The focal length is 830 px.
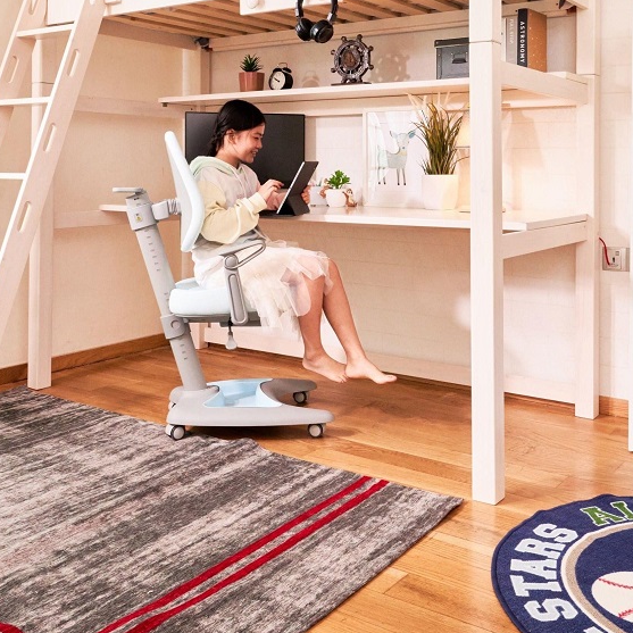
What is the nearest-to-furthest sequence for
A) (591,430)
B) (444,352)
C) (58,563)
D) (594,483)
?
1. (58,563)
2. (594,483)
3. (591,430)
4. (444,352)

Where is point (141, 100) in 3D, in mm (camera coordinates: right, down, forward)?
(-870, -1075, 4117)

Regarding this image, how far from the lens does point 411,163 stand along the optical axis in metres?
3.50

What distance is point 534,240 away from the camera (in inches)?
103

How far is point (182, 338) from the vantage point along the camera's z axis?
3.04m

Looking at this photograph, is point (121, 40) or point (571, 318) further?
point (121, 40)

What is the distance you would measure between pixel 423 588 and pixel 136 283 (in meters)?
2.76

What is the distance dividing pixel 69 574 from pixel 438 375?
1.97 m

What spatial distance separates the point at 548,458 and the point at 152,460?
4.24 feet

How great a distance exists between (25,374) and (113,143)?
1.17 m

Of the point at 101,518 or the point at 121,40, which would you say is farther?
the point at 121,40

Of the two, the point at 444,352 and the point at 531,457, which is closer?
the point at 531,457

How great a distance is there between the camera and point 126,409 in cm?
338

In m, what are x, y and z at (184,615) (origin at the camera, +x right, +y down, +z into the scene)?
(-0.28, 0.63, 1.84)

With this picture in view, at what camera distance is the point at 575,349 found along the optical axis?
3.25 meters

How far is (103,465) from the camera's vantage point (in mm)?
2748

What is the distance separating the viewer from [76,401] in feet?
11.4

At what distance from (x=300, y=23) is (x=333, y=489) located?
1436 millimetres

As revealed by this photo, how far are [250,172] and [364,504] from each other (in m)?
1.44

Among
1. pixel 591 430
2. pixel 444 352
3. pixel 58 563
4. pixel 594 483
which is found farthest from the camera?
pixel 444 352

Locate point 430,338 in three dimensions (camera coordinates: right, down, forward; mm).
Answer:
(503, 94, 3675)

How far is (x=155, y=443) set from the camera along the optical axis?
2948 millimetres

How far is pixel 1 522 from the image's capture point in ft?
7.66
